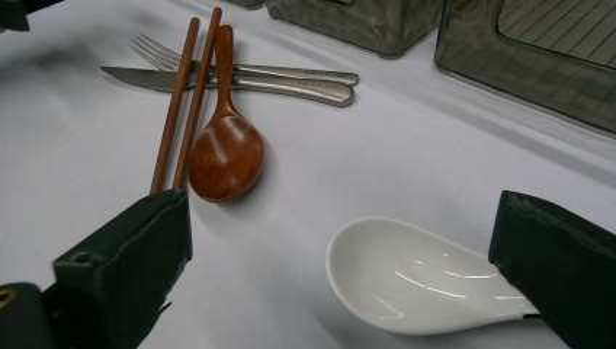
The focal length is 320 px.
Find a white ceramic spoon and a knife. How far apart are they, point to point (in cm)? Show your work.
White ceramic spoon: at (422, 287), depth: about 11.7 cm
Knife: at (334, 93), depth: about 20.1 cm
Difference in the image plane: about 9.6 cm
Depth difference = 20.1 - 11.7 = 8.4 cm
Straight-line distance = sqrt(difference in the image plane^2 + depth difference^2) = sqrt(9.6^2 + 8.4^2) = 12.8 cm
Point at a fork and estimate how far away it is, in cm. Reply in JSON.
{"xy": [159, 54], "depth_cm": 28.9}
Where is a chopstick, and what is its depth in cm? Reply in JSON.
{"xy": [214, 22], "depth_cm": 27.8}
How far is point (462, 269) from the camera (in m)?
0.119
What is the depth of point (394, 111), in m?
0.188
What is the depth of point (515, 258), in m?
0.076
